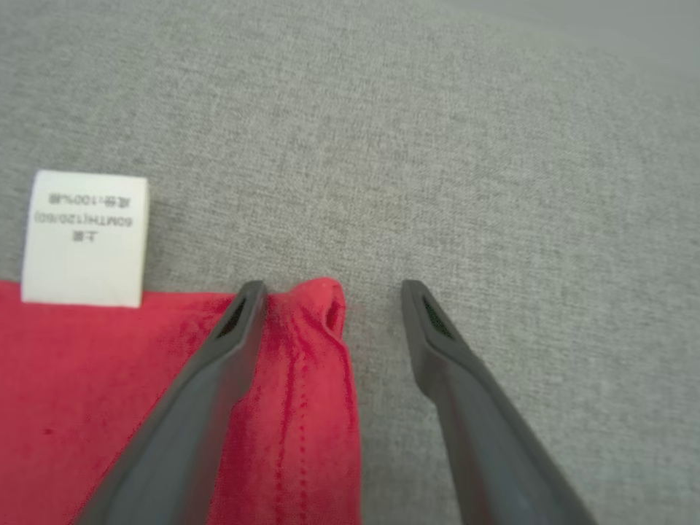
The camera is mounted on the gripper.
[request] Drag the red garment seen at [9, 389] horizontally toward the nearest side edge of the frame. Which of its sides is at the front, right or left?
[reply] left
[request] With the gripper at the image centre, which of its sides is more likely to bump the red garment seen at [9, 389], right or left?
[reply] left
